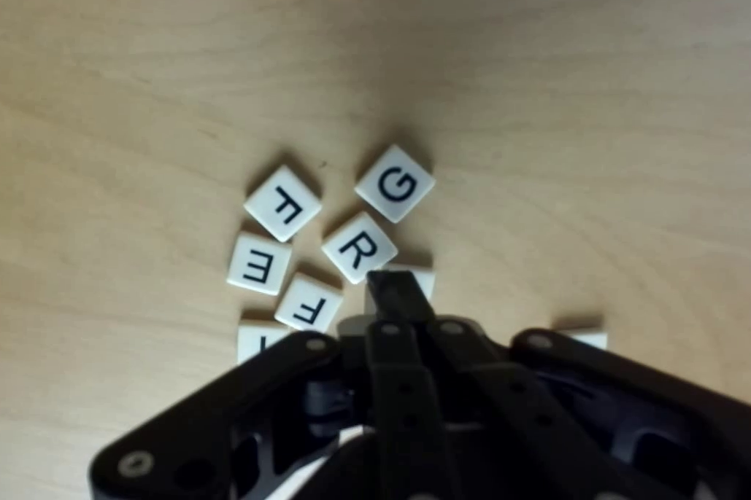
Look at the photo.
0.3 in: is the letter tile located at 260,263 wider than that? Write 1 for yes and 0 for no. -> 1
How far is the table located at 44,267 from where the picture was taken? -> 7.3 in
